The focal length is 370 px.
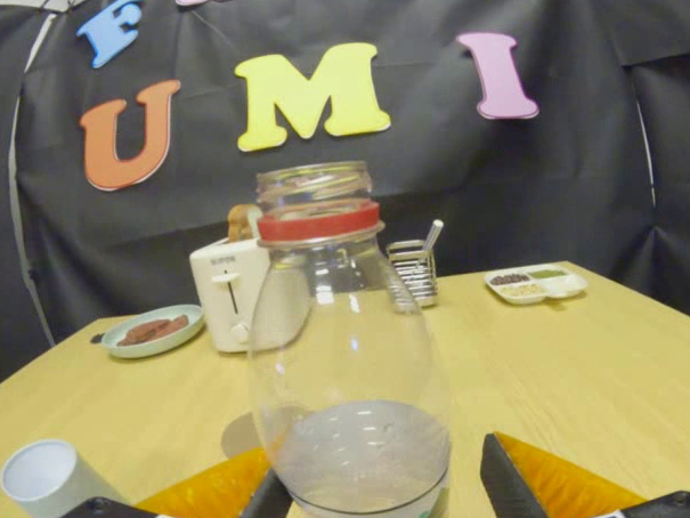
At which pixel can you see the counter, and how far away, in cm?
(651, 389), 24.2 cm

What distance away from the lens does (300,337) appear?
0.310 feet

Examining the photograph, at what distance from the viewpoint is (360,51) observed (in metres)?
0.78

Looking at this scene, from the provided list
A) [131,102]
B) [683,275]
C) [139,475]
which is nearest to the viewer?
[139,475]

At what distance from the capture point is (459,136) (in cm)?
77.1

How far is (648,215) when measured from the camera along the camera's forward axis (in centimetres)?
74.8

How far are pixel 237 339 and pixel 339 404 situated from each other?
1.367ft

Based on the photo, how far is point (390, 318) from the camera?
0.321 feet

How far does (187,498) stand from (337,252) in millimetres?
99

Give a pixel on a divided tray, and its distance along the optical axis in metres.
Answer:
(537, 282), 0.550 metres

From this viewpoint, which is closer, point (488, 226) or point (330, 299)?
point (330, 299)

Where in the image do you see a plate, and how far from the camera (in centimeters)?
(153, 332), 58.7 centimeters

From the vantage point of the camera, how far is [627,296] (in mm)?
457

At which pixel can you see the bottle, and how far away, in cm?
(350, 379), 9.1 cm

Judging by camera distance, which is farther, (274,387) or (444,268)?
(444,268)

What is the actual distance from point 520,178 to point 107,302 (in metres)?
1.13

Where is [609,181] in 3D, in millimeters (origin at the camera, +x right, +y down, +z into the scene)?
(646, -246, 750)

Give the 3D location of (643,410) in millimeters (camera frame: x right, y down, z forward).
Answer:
(256, 143, 220)

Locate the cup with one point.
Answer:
[48,478]

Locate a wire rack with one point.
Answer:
(414, 269)

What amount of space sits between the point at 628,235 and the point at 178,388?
103.6 centimetres

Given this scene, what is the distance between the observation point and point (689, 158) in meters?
0.58

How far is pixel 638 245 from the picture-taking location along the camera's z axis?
768 mm
